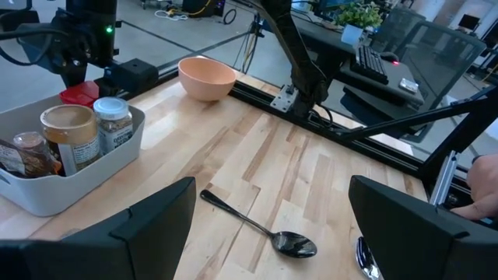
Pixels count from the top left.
The fingertips would draw level with the brown-topped jar at (69, 134) after a forward move of 19.4 cm.
For the fingers to line up with the brown-topped jar at (69, 134), the hand should shift 23.4 cm to the left.
